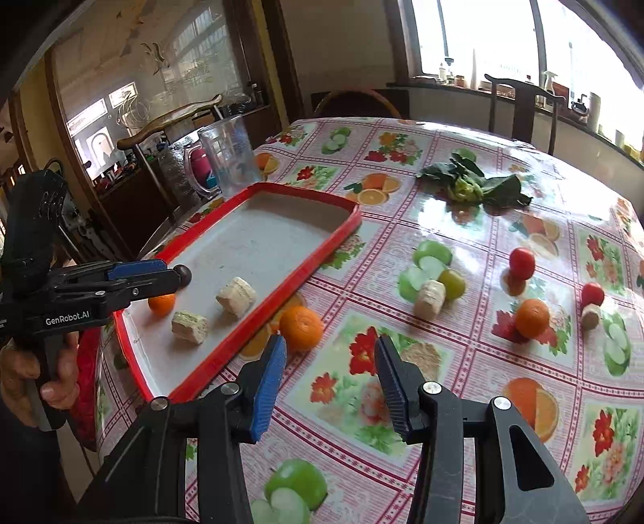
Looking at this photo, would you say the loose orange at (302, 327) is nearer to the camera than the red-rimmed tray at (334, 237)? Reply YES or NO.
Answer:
YES
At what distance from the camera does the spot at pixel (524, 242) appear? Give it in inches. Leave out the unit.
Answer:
9
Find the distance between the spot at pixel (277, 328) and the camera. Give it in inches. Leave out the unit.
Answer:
9
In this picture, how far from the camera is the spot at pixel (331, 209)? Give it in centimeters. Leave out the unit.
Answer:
31
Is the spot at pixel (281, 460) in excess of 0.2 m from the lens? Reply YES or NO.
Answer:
NO
